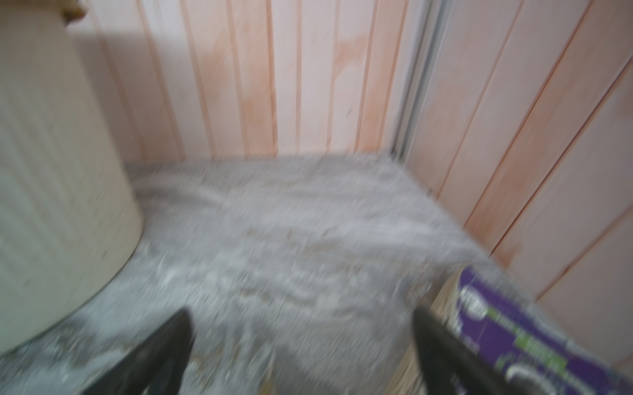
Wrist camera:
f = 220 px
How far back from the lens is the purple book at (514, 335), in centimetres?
The camera is 16.8 cm from the purple book at (514, 335).

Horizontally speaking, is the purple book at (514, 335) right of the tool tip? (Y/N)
Y.

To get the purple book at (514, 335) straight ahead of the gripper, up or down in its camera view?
Shift down, then it points at the purple book at (514, 335).

